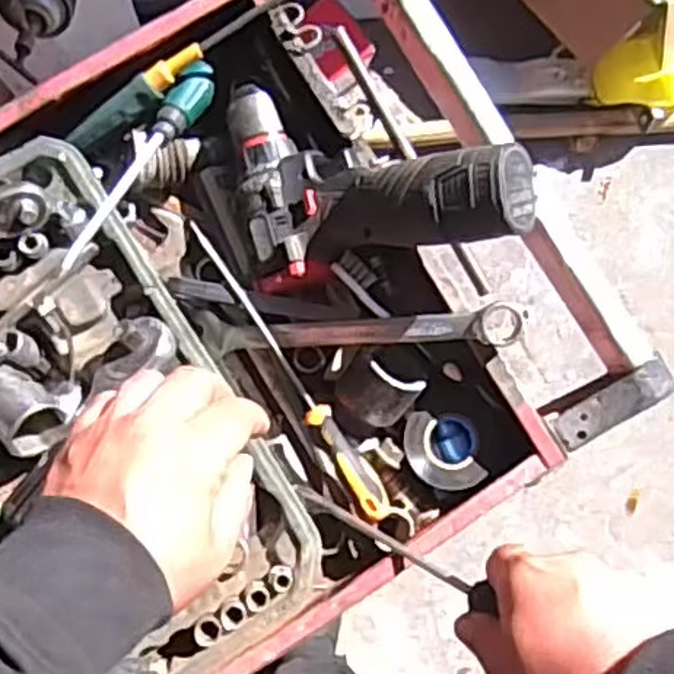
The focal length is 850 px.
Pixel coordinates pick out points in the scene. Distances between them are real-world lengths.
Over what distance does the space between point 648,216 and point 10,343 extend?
1.129 meters

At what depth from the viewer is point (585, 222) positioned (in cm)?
140.3

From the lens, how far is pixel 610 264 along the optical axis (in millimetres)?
1390

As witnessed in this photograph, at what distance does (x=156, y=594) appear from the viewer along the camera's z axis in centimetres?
40.1

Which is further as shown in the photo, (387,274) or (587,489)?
(587,489)

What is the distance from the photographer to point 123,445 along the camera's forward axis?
421mm

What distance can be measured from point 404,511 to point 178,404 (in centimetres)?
20.4

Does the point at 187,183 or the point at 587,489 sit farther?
the point at 587,489

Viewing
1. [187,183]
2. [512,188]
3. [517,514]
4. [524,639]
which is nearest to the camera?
[524,639]

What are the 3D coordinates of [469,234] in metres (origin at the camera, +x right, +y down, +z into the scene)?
(0.073, -0.057, 0.472)

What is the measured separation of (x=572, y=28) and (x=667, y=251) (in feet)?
1.290

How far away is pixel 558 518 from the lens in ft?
4.477

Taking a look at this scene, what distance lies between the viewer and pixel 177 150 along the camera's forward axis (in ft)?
1.913

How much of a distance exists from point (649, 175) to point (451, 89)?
37.97 inches

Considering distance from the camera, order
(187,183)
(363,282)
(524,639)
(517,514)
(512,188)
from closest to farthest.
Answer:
(524,639)
(512,188)
(363,282)
(187,183)
(517,514)

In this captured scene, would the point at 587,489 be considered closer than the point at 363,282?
No

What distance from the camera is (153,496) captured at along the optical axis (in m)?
0.414

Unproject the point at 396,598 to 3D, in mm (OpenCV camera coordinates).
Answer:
(91, 401, 1308)

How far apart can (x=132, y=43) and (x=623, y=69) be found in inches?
38.39

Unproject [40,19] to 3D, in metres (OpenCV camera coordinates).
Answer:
(-0.253, -0.270, 0.727)

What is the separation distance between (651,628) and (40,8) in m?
1.204

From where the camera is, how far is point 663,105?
1.309 m

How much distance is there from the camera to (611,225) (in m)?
1.395
